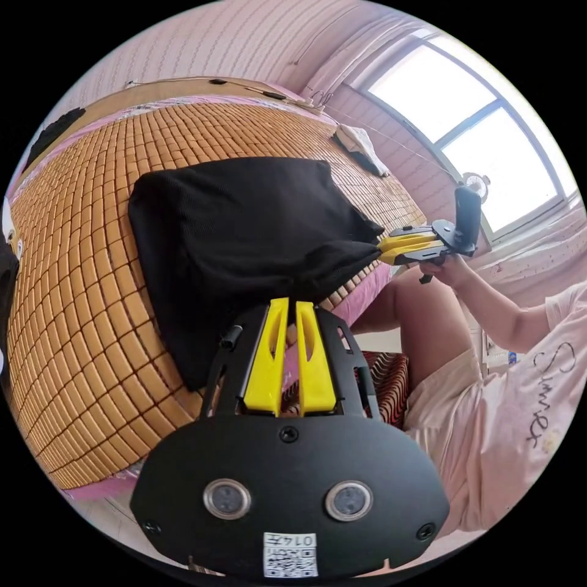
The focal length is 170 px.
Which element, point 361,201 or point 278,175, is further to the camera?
point 361,201

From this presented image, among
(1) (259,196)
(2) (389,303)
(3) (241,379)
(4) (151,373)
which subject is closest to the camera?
(3) (241,379)

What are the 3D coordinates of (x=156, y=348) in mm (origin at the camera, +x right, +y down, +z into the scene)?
(-161, 57, 153)

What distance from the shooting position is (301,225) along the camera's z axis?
29.3 cm

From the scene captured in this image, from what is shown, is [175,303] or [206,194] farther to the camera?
[206,194]

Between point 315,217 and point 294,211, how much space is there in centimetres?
4.6

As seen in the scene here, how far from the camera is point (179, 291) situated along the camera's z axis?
6.89 inches

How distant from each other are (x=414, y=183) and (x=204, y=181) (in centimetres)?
187.2

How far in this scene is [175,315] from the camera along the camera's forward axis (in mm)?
167

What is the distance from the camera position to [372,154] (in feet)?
2.16

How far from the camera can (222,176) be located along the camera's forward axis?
9.04 inches

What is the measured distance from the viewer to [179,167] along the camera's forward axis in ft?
0.76

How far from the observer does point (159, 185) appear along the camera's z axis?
0.17m

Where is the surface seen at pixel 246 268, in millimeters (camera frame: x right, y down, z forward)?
(-63, -38, 207)

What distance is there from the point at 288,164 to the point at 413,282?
0.44m

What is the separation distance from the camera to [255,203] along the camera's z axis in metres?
0.25

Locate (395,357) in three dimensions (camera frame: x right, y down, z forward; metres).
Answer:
(0.234, 0.138, 0.357)

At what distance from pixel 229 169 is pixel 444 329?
555 millimetres

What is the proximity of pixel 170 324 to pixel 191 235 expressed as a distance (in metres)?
0.11

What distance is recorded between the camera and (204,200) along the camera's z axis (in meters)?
0.21

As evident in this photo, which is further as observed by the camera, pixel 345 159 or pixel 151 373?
pixel 345 159

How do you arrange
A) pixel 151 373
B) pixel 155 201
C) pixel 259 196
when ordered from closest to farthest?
1. pixel 151 373
2. pixel 155 201
3. pixel 259 196

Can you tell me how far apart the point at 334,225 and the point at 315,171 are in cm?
15.5
